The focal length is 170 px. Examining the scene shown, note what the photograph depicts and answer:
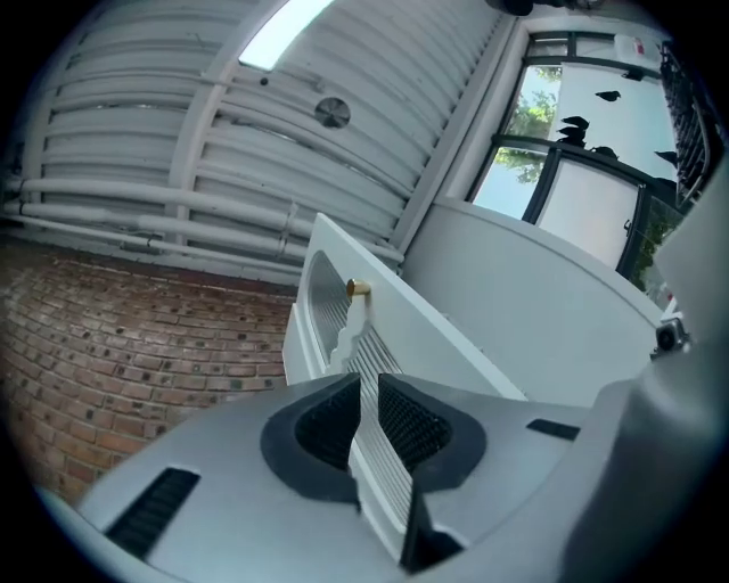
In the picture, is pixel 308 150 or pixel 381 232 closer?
pixel 308 150

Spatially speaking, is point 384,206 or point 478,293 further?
point 384,206

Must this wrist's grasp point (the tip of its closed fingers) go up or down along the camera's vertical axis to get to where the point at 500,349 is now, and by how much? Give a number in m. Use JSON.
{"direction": "down", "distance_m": 0.332}

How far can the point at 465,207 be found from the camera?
124.9 cm

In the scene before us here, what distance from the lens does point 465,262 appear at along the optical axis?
1209mm

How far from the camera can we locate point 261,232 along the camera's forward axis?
0.975m

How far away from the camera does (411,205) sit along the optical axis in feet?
5.215

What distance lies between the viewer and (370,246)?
1.256 metres

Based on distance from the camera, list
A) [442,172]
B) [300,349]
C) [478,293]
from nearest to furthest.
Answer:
[300,349] < [478,293] < [442,172]

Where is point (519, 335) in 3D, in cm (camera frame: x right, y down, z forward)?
(92.2, 28.6, 81.5)

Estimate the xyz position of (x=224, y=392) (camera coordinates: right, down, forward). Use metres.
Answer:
(-0.472, 0.348, 0.424)

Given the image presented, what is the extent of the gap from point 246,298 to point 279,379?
53.1 cm

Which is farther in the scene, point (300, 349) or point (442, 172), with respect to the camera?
point (442, 172)

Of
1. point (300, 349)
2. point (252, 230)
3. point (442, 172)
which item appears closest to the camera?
point (300, 349)

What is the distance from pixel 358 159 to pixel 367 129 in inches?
10.71

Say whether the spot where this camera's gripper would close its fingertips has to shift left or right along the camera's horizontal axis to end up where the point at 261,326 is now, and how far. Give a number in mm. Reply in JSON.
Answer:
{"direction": "left", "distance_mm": 518}

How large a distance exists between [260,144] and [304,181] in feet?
1.388

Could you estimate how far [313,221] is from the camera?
135.8 cm

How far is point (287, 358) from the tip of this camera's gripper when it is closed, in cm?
55.5

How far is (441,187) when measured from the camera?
56.92 inches

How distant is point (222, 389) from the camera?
425 millimetres

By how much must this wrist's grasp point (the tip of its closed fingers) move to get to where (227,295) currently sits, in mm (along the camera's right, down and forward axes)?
(-772, -12, 683)

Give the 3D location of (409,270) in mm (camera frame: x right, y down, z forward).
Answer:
(423, -174, 1668)

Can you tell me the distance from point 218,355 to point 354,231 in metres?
1.411

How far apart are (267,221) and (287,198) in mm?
408

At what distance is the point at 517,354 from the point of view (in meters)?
0.798

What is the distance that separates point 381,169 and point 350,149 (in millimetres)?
323
